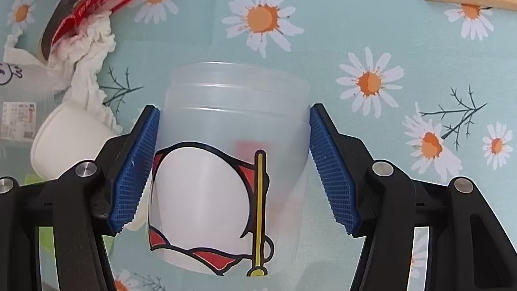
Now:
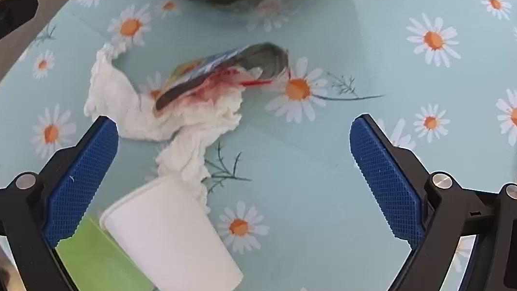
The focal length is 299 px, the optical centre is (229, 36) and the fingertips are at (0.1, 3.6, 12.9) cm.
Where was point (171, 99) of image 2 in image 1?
[50, 45]
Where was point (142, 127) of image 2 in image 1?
[50, 84]
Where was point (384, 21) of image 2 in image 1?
out of view
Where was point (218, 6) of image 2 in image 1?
out of view
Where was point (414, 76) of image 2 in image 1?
out of view
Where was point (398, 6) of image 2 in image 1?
out of view
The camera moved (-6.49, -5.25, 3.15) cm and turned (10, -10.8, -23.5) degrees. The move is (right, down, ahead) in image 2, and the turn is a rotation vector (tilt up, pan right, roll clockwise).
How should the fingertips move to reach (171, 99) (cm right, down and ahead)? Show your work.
In image 1: (50, 45)
Lens distortion: too large to triangulate
Estimated depth ≈ 21.0 cm
Right of the camera ≈ -4.2 cm
Down from the camera ≈ 4.6 cm
Offset = (right, down, depth) - fingertips = (-4.2, 4.6, 21.0) - (0.1, 3.6, 12.9) = (-4.3, 1.0, 8.1) cm
Would closing now pinch that exact spot? no
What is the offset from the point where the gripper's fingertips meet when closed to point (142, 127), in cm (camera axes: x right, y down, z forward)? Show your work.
In image 1: (50, 84)
Lens distortion: too large to triangulate
Estimated depth ≈ 24.4 cm
Right of the camera ≈ -7.6 cm
Down from the camera ≈ 8.0 cm
Offset = (right, down, depth) - fingertips = (-7.6, 8.0, 24.4) - (0.1, 3.6, 12.9) = (-7.7, 4.4, 11.5) cm
Would closing now pinch that exact spot? no
